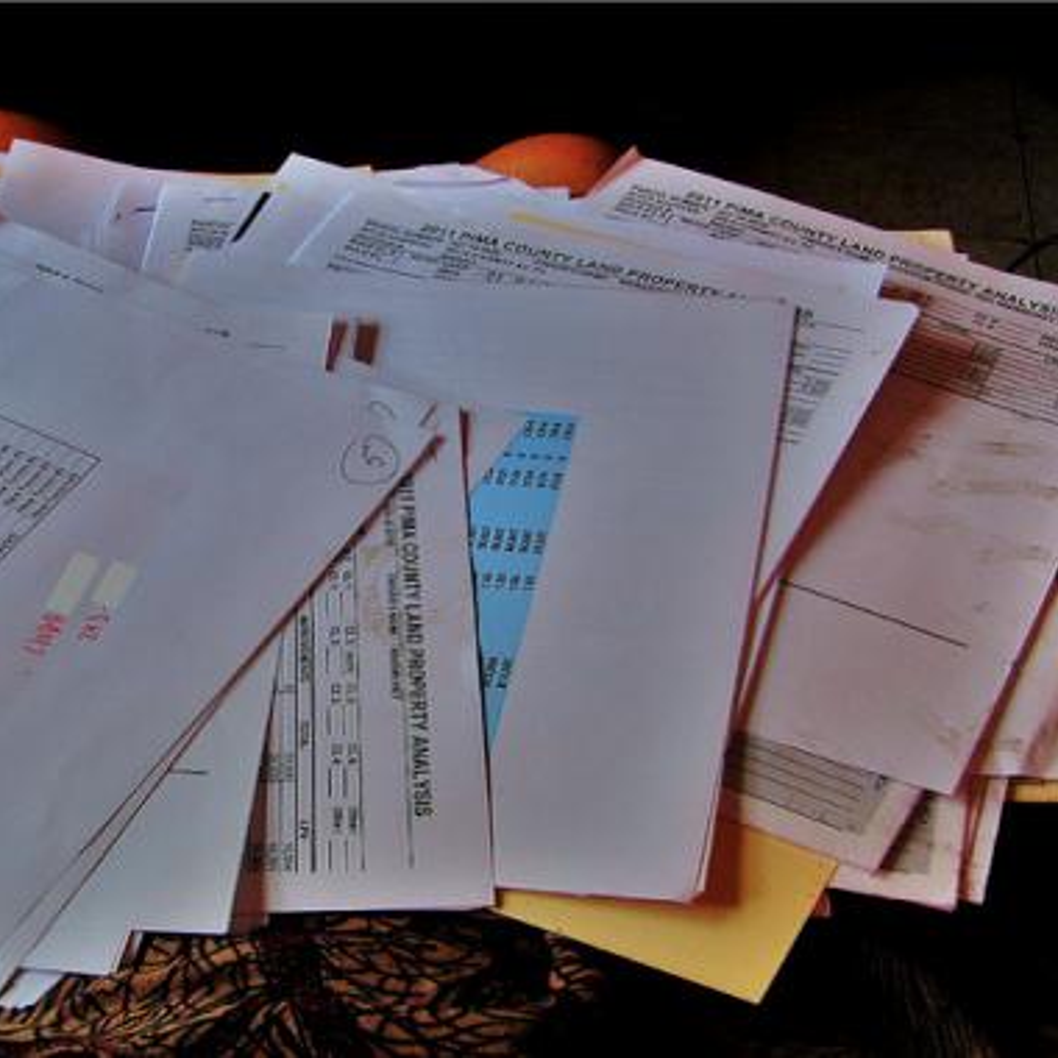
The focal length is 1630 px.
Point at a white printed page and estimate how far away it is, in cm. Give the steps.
Pixel: (599, 549)
Opposite edges: (538, 288), (672, 895)
Size in the image = √((672 − 538)² + (895 − 288)²) = 622 px
True size ≈ 23.6 cm
Distance from the camera = focal length × true size ÷ size in the image = 1630 × 23.6 ÷ 622 = 61.8 cm
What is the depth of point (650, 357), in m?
0.661
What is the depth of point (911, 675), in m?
0.594
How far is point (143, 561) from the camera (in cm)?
62.7
